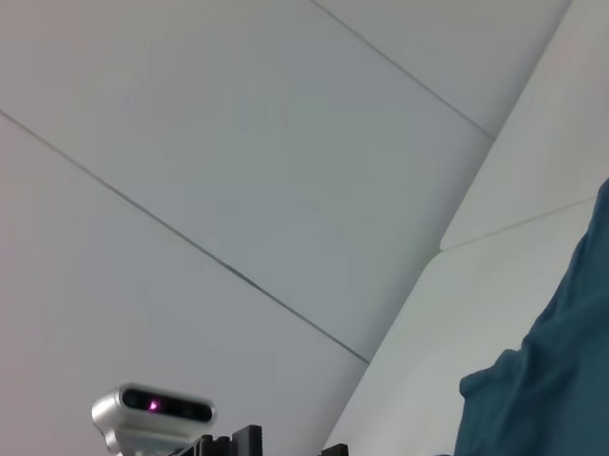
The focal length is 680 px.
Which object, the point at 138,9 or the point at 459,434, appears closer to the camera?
the point at 459,434

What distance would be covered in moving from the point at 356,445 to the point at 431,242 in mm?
341

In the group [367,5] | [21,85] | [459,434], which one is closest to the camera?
[459,434]

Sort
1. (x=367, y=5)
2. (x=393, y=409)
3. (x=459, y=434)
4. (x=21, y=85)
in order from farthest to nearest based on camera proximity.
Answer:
(x=367, y=5) → (x=21, y=85) → (x=393, y=409) → (x=459, y=434)

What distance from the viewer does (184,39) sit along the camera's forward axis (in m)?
0.950

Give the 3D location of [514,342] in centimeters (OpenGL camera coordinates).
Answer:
(18.7, -10.2, -61.0)

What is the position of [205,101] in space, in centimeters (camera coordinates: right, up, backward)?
(-13.7, 17.6, -94.8)

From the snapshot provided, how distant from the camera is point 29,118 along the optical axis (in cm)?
88.1

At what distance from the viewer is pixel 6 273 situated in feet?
2.792

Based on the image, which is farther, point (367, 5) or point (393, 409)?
point (367, 5)

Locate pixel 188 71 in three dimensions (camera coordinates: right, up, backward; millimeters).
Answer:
(-160, 217, -947)

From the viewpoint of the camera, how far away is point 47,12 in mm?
902

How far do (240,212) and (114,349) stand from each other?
0.807 ft

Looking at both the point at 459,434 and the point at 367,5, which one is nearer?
the point at 459,434

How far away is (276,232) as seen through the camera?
3.126 ft

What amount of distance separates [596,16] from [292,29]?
42.5 centimetres

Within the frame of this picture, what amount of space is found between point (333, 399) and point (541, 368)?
0.461 meters

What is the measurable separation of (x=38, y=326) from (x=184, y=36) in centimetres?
43.5

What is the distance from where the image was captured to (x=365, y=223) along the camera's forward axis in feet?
3.251

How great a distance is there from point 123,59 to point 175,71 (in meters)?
0.069

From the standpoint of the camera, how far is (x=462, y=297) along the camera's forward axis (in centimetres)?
77.6

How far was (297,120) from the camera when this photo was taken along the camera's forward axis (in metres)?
0.982

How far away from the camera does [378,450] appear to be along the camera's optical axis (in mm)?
735
